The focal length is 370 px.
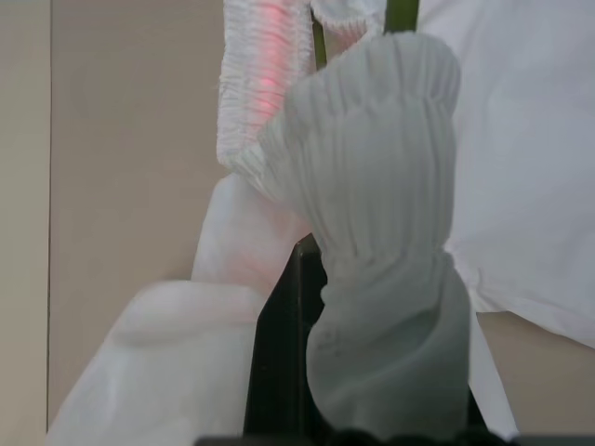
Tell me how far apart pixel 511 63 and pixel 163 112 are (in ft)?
0.71

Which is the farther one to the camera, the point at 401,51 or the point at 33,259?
the point at 33,259

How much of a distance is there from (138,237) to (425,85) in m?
0.19

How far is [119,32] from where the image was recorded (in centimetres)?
29.0

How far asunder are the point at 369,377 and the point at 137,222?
0.624 ft

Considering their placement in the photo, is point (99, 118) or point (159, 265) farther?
point (99, 118)

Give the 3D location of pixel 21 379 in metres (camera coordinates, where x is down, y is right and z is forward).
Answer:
(0.084, -0.151, 0.199)

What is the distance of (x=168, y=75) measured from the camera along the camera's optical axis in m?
0.26

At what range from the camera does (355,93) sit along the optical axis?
2.78 inches

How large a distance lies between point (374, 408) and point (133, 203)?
20.3cm

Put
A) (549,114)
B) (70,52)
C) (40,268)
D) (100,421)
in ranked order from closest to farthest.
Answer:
(100,421), (549,114), (40,268), (70,52)

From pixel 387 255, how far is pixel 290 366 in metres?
0.03

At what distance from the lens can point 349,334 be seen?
0.07 meters

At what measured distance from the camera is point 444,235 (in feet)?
0.22

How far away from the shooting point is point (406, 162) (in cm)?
6.7

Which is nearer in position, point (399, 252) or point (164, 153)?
point (399, 252)

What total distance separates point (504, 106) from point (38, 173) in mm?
298

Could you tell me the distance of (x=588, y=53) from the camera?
0.19m

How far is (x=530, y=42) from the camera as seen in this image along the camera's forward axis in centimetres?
19.7

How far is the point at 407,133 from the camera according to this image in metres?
0.07

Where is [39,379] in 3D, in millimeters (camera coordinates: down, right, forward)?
(83, -139, 196)

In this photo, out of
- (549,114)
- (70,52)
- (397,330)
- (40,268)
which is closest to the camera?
(397,330)

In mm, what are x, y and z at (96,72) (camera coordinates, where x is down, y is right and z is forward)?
(-120, -154, 278)
